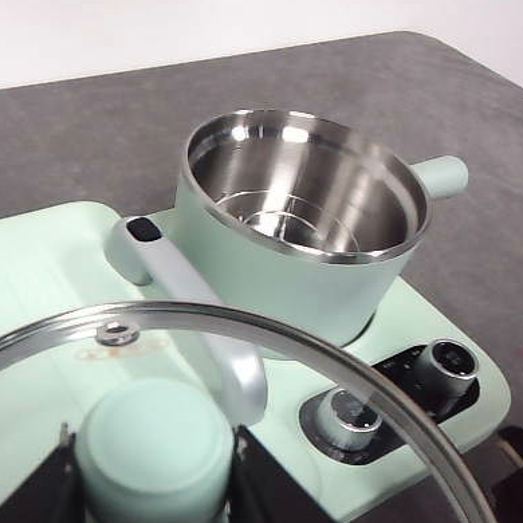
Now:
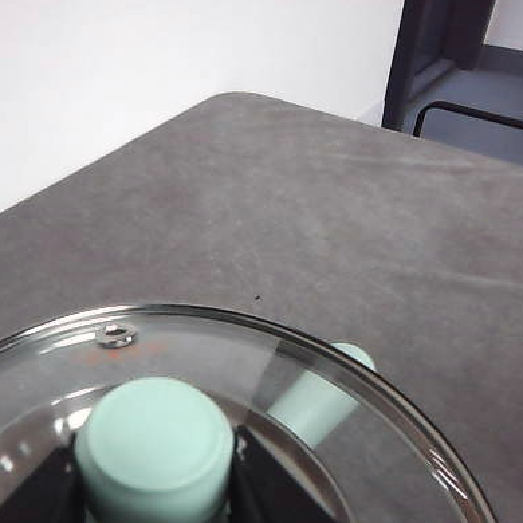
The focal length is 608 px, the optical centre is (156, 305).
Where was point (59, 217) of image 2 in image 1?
[250, 75]
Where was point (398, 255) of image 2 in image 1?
[511, 179]
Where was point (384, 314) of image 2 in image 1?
[482, 209]
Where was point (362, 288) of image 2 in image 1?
[472, 189]
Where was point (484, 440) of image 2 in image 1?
out of view
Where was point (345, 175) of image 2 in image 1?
[491, 117]
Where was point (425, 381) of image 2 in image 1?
[496, 254]
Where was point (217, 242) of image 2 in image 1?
[369, 127]
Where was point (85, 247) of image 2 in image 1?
[265, 99]
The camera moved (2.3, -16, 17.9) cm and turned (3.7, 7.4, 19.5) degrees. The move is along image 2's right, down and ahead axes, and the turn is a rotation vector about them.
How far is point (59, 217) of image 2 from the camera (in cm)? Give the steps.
Match in image 1: (250, 75)
Lens distortion: small
Corrected for the turn = (250, 75) rotated by (-3.7, -7.4, -19.5) degrees = (98, 114)
Parallax in y = 114 - 217 = -103 px
Pixels from centre = 114 - 305 = -191 px
Depth = (focal length × move down - pixels from centre × move ahead) / parallax = (608 × (-16) - (-191) × 17.9) / (-103) = (-9728 - (-3418.9)) / (-103) = -6309.1 / (-103) = 61.3 cm
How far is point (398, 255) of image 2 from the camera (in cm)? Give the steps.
Match in image 1: (511, 179)
Lens distortion: small
Corrected for the turn = (511, 179) rotated by (-3.7, -7.4, -19.5) degrees = (359, 135)
Parallax in y = 135 - 255 = -120 px
Pixels from centre = 135 - 305 = -170 px
Depth = (focal length × move down - pixels from centre × move ahead) / parallax = (608 × (-16) - (-170) × 17.9) / (-120) = (-9728 - (-3043)) / (-120) = -6685 / (-120) = 55.7 cm
